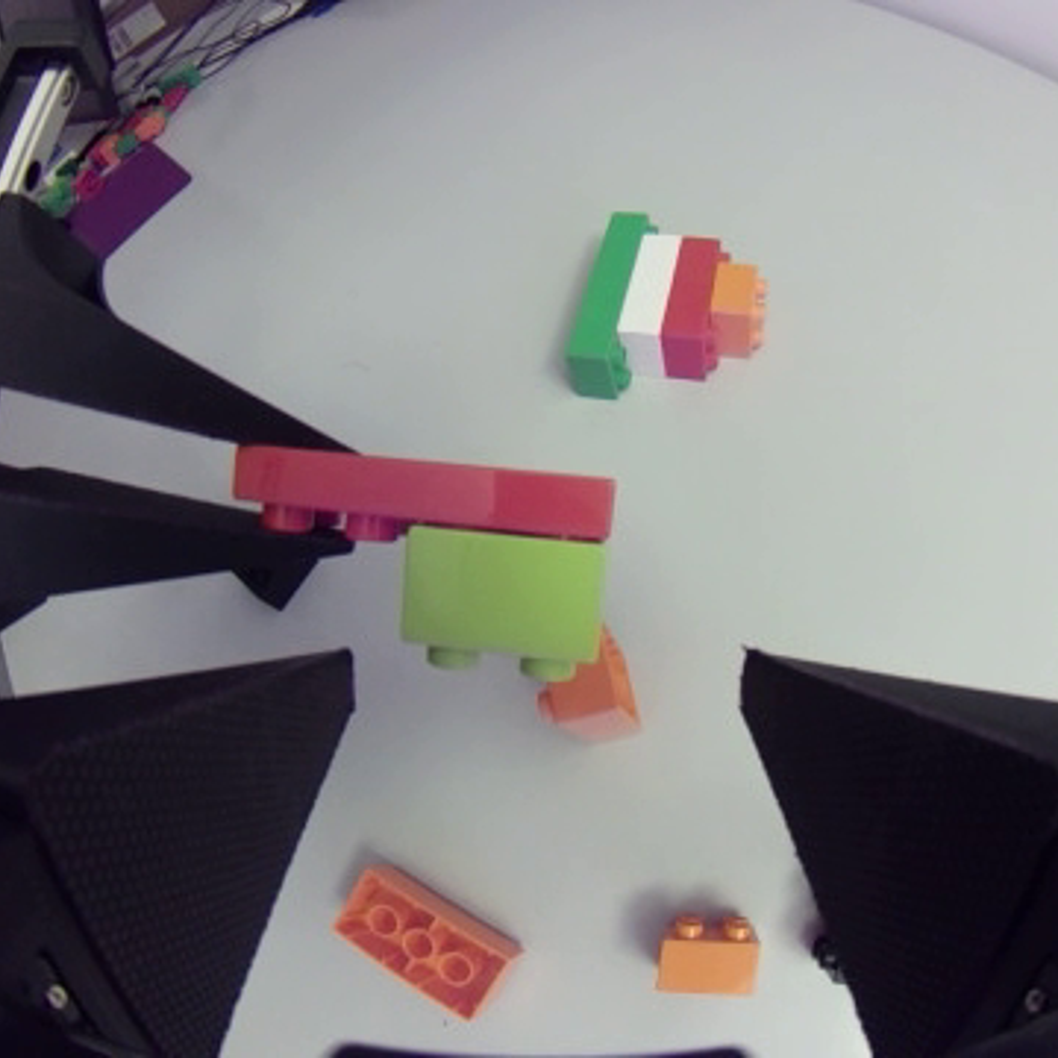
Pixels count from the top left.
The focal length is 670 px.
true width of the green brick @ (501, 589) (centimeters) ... 1.8
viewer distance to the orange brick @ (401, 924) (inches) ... 7.9
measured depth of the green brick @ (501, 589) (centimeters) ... 10.1
